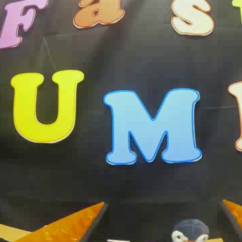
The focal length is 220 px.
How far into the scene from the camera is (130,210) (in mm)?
771

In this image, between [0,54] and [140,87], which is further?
[0,54]

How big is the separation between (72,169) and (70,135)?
0.484 ft

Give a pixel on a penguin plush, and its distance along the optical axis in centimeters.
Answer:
[190, 241], 45.6 centimeters

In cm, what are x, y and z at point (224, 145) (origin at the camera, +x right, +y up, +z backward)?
(37.6, -10.3, -73.8)

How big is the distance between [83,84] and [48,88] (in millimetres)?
160

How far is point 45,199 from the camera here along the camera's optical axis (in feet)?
2.72

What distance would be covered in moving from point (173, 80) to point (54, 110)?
489 millimetres

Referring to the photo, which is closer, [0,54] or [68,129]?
[68,129]

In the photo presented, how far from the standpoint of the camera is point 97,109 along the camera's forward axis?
0.83 metres

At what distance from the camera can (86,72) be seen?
86.0 cm

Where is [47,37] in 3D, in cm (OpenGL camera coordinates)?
(-35.7, 42.9, -91.9)

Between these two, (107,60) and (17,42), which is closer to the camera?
(107,60)

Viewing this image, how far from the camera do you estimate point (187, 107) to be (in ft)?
2.56

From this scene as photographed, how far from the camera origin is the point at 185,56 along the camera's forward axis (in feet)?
2.64

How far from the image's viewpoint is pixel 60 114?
0.85m

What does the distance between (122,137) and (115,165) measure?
0.12 m

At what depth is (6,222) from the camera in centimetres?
85.2
